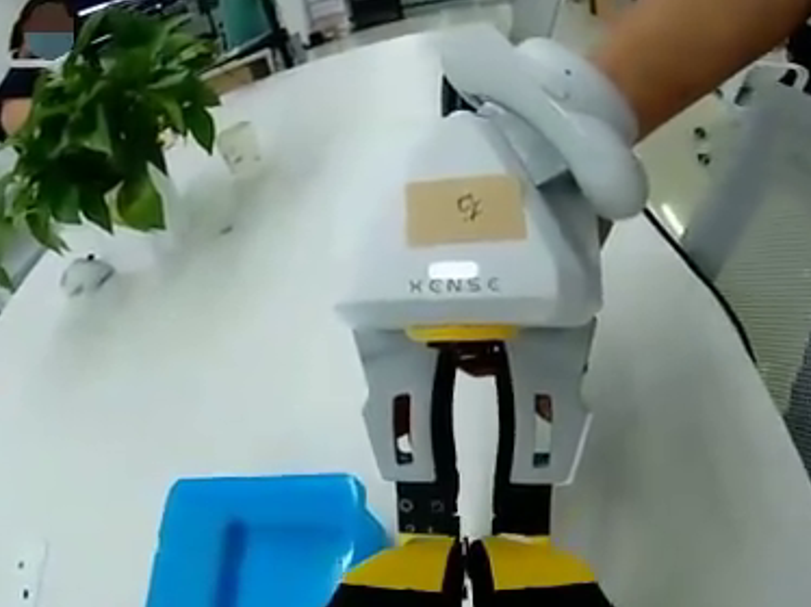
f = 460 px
How long would the tan label located at (x=452, y=209) be if I held it up to a ruler in cm? Tell me briefly.
=> Looks like 2.4 cm.
What depth does the camera see the tan label located at (x=452, y=209) at in cm? Tell me briefly.
=> Roughly 9.5 cm.
